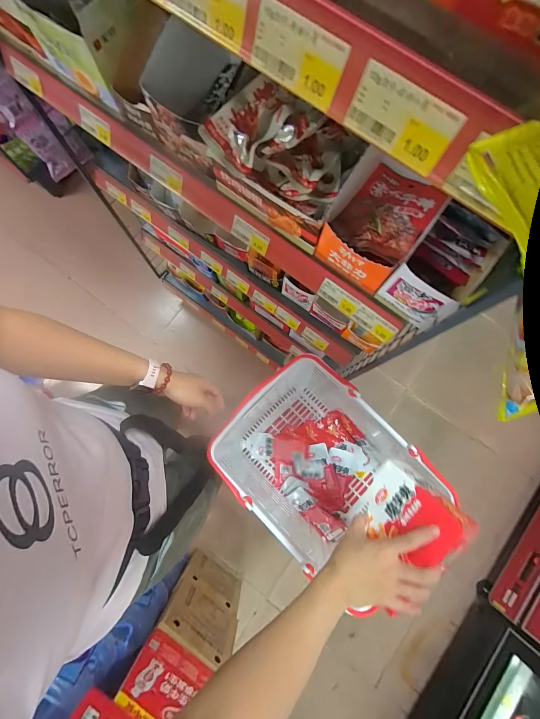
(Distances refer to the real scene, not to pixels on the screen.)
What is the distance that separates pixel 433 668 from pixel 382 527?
4.518 feet

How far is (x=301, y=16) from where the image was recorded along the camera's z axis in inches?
6.73

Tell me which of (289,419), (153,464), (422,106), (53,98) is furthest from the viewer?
(289,419)

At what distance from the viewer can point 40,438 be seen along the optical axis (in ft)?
0.76

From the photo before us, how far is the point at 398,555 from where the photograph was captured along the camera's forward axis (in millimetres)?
401

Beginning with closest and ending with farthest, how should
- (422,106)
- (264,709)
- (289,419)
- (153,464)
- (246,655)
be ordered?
(422,106)
(264,709)
(246,655)
(153,464)
(289,419)

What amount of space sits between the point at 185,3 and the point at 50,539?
0.35m

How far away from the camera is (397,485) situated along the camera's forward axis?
458 millimetres

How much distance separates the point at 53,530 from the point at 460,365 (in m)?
1.44

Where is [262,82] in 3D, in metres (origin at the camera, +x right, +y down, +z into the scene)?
(-0.007, -0.286, 0.319)

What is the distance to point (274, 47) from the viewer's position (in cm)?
18.7

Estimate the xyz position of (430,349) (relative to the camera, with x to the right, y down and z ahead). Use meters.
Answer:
(0.693, -0.041, 1.312)

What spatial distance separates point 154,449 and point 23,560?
267mm

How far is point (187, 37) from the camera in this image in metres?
0.35

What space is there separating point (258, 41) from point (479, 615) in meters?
1.82

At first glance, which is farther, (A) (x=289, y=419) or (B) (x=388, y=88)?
(A) (x=289, y=419)

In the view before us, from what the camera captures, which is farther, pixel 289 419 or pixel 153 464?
pixel 289 419

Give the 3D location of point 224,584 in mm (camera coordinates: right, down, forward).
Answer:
(-160, 804, 1091)

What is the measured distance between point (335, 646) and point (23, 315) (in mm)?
1499

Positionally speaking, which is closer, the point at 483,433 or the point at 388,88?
the point at 388,88

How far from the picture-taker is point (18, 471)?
20.4 centimetres

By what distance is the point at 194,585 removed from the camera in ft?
3.17

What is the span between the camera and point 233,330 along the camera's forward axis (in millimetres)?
1219
